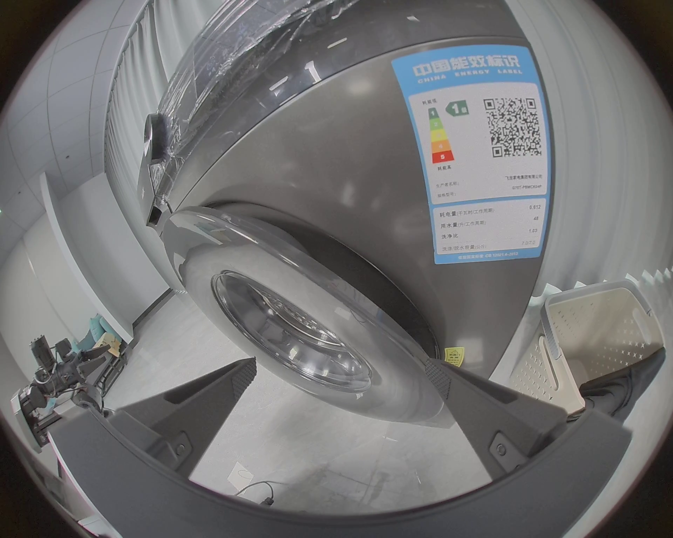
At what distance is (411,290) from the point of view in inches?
4.90

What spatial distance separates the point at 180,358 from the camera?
1.078 m

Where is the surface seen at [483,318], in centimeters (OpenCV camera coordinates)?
(11.0, 3.7, 11.1)

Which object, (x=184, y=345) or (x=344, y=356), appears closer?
(x=344, y=356)

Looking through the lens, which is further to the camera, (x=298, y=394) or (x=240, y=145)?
(x=298, y=394)

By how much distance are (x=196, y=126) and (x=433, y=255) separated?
0.196 metres

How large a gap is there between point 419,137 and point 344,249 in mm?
81

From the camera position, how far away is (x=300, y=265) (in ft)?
0.309

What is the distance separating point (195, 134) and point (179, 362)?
5.516ft

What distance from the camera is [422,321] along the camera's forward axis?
0.136m

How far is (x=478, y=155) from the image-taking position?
6.0cm

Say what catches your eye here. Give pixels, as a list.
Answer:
- laundry basket (599, 329)

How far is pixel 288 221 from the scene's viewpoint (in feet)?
0.431

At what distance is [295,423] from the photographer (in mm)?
540

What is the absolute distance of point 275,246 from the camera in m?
0.096

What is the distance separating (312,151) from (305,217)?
0.146 ft

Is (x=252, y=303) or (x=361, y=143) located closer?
(x=361, y=143)

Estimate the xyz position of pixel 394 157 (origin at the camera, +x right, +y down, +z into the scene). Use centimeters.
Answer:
(2.8, -5.4, 7.7)
